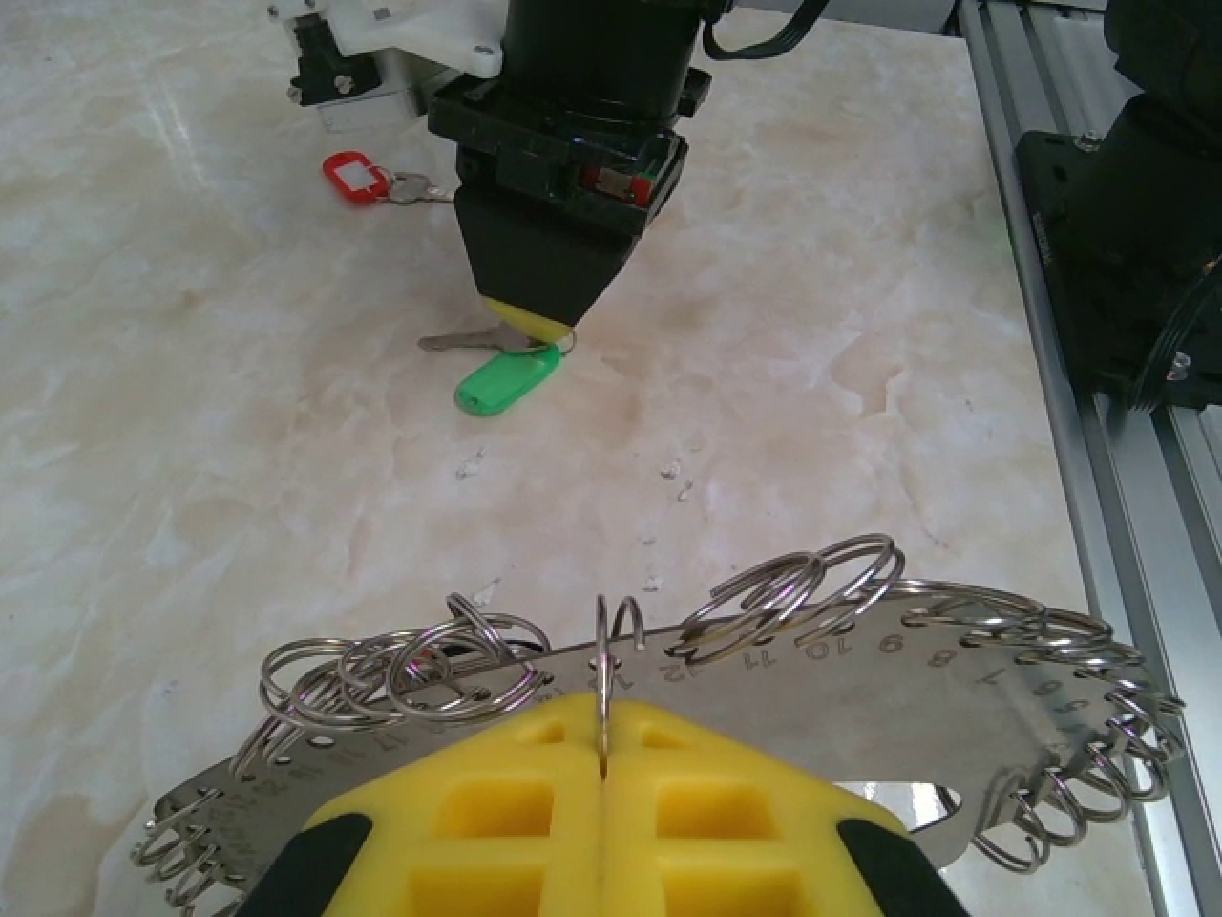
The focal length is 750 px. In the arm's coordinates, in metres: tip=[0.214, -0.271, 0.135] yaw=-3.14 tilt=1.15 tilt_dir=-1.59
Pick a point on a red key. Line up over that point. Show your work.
Red key: pixel (354, 178)
Where the gripper would land: (579, 911)
Error right in the picture ≈ -0.122 m
Error up in the picture ≈ 0.312 m
Picture right, in the arm's axes = (cos(yaw), sin(yaw)) = (cos(-3.14), sin(-3.14)) = (-1.000, -0.002)
Picture up, in the arm's axes = (-sin(yaw), cos(yaw)) = (0.002, -1.000)
Move = error right * picture right + error up * picture up = -0.122 * (-1.000, -0.002) + 0.312 * (0.002, -1.000) = (0.123, -0.312) m
Target = tip + move = (0.214, -0.271) + (0.123, -0.312) = (0.337, -0.583) m
Distance to move = sqrt(0.123^2 + (-0.312)^2) = 0.335 m
Lined up before moving (within 0.02 m)? 0.335 >= 0.02, so no
